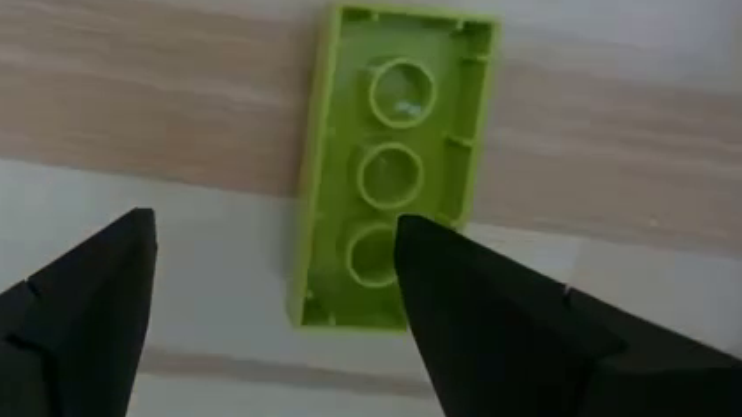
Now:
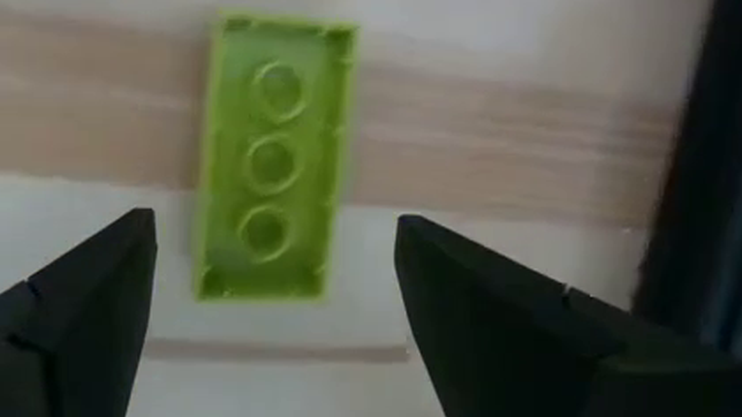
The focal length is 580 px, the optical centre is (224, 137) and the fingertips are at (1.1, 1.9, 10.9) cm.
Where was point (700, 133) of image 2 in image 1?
out of view
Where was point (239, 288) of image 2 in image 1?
[345, 316]
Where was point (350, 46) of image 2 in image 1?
[487, 42]
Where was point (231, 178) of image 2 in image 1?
[341, 189]
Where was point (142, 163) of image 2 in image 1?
[245, 167]
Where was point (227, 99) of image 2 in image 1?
[340, 100]
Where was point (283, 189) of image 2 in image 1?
[401, 204]
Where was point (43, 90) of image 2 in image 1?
[142, 85]
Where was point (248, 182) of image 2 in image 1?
[361, 195]
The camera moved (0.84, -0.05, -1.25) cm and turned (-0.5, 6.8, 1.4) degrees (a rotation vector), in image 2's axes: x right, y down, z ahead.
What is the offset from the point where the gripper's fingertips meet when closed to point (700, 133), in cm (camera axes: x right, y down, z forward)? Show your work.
Match in image 1: out of view, so can't triangulate
Depth by eye ≈ 15.9 cm
Right of the camera ≈ 13.2 cm
Down from the camera ≈ -0.1 cm
From the fingertips = (right, down, depth) - fingertips = (13.2, -0.1, 15.9) - (1.1, 1.9, 10.9) = (12.1, -2.0, 5.0) cm
Would the fingertips close on that exact spot? no
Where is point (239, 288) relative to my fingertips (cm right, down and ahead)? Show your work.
Match in image 1: (345, 316)
Lens distortion: small
With the camera's turn undone = (345, 316) rotated by (0.5, -6.8, -1.4) degrees = (279, 305)
Shift in x = 279 - 239 = 40 px
Pixels from centre = 279 - 224 = 55 px
Depth = (focal length × move right - pixels from centre × move ahead) / shift = (580 × 0.84 - 55 × (-1.25)) / 40 = (487.2 - (-68.75)) / 40 = 555.95 / 40 = 13.9 cm
Right of the camera = (x - centre x) × depth / focal length = (239 - 224) × 13.9 / 580 = 0.4 cm
Down from the camera = (y - centre y) × depth / focal length = (288 - 137) × 13.9 / 580 = 3.6 cm
From the fingertips = (right, down, depth) - fingertips = (0.4, 3.6, 13.9) - (1.1, 1.9, 10.9) = (-0.7, 1.7, 3.0) cm
Would the fingertips close on that exact spot? no
